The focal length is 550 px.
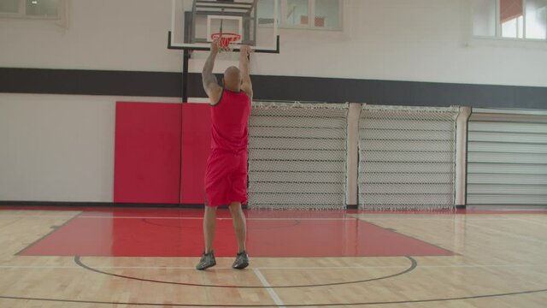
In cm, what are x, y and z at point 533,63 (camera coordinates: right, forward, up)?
(672, 1420, 233)

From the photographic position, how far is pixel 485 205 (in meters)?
14.0

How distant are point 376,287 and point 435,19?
35.2 ft

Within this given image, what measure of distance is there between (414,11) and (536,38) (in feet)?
11.1

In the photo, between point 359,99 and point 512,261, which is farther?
point 359,99

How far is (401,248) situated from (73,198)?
27.7 ft

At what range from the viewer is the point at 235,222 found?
5.48m

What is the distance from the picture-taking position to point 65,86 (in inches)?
499

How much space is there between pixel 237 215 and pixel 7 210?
26.3 feet

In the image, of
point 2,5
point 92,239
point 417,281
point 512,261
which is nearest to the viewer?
point 417,281

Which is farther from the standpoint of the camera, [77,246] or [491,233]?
[491,233]

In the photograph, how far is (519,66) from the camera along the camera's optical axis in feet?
46.4

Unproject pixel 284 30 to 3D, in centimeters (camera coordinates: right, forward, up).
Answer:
(26, 1334, 300)

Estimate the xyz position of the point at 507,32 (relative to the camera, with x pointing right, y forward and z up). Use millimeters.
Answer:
(6074, 14289, 3165)

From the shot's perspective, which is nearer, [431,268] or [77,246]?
[431,268]

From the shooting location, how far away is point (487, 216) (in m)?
11.9

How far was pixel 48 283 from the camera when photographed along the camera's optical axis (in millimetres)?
4770

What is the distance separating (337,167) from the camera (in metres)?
13.4

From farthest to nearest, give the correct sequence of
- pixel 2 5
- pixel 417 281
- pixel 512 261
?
1. pixel 2 5
2. pixel 512 261
3. pixel 417 281

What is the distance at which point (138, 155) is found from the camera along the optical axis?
1276 centimetres

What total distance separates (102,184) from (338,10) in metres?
7.11

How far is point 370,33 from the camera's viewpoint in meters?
13.7

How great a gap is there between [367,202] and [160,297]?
31.9 feet
